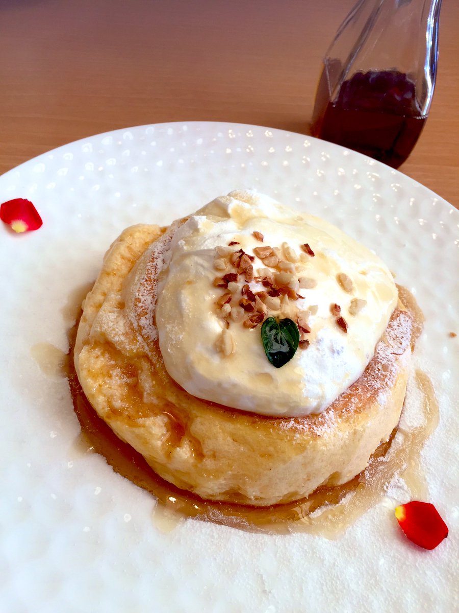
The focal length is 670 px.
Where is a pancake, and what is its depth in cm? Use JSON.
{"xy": [214, 426], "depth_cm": 22.9}
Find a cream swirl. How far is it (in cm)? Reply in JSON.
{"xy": [238, 346], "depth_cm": 22.3}
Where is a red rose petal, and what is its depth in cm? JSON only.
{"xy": [422, 523], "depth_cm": 23.9}
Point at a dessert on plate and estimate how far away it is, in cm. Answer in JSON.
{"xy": [246, 350], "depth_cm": 22.2}
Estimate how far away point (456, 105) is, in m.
0.443
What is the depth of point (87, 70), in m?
0.428
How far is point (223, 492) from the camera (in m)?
0.242
